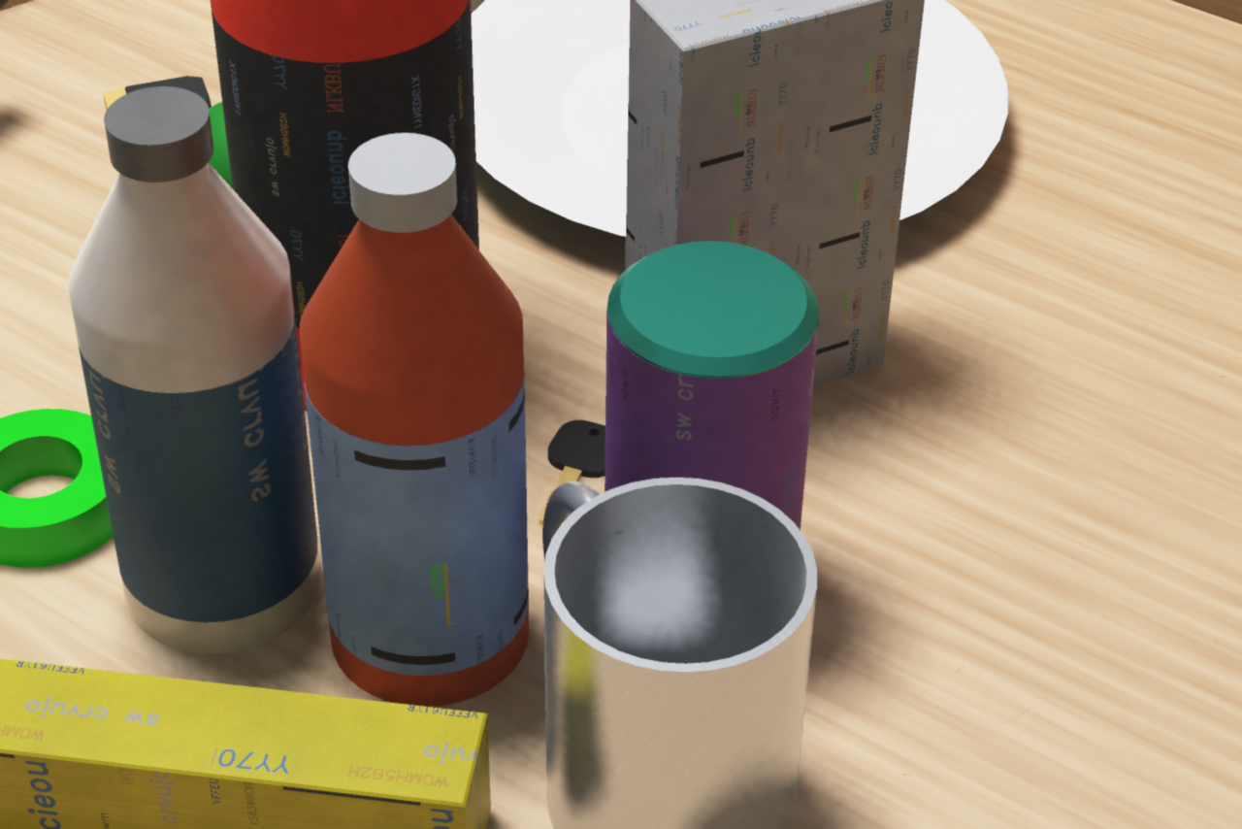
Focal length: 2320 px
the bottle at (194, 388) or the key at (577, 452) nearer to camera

The bottle, by the look of it.

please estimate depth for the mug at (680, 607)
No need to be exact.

Somewhere near 72 centimeters.

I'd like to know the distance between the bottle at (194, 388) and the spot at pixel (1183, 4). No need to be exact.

Roughly 61 centimeters in a straight line.

